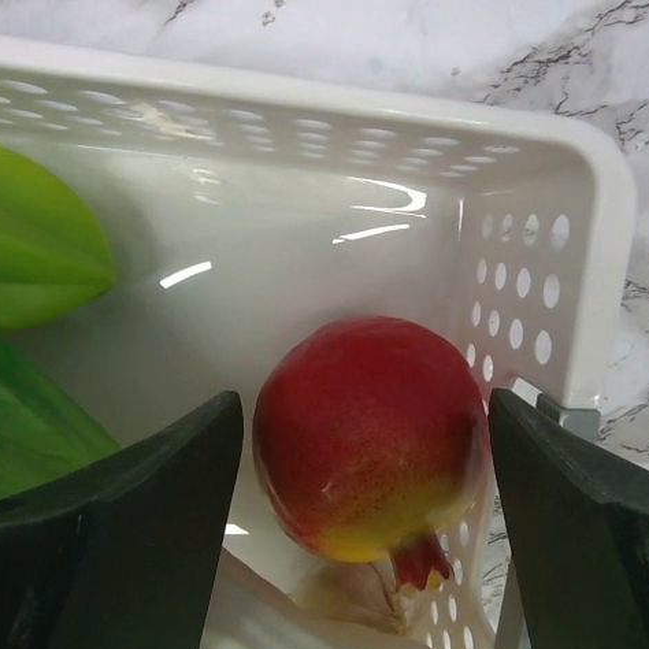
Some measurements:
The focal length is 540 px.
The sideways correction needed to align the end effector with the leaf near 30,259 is 87 mm left.
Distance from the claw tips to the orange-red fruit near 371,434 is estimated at 16 mm.
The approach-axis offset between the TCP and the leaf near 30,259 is 23 mm.
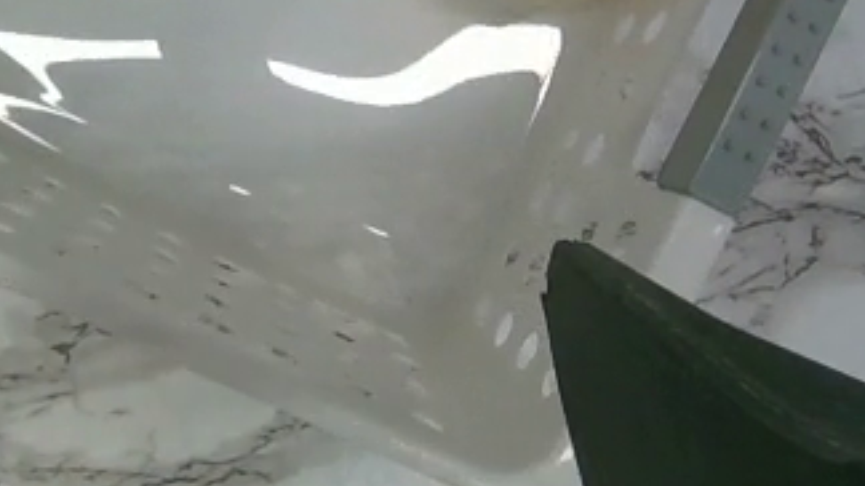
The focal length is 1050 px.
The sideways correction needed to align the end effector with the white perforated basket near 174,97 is 19 mm left.
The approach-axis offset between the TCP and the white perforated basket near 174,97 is 96 mm.
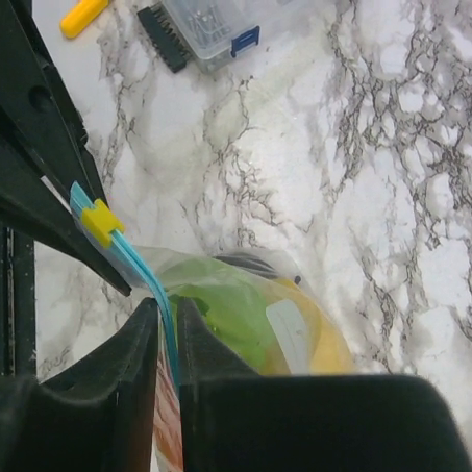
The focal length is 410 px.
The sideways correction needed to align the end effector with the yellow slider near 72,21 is 105 mm left.
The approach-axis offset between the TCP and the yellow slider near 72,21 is 360 mm.
